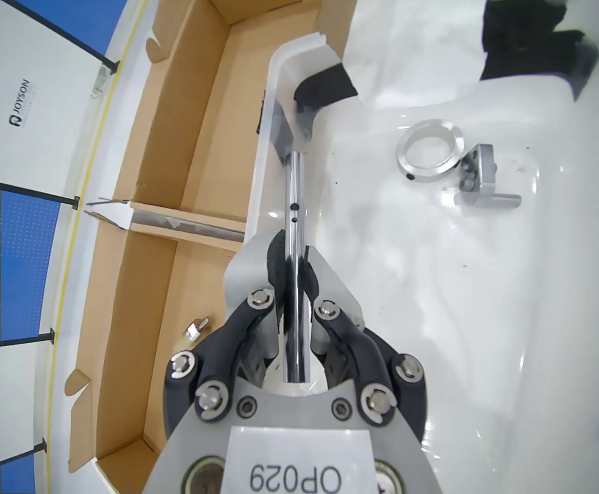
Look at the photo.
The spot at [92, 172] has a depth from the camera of 2.0 m.
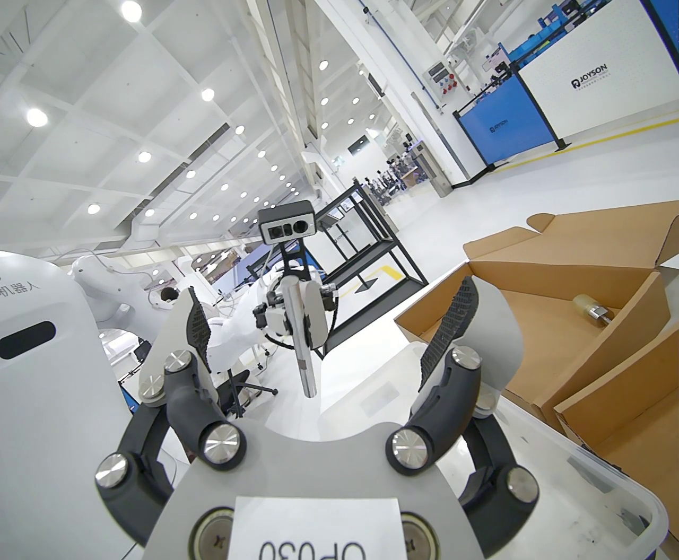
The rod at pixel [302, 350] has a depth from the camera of 0.2 m.
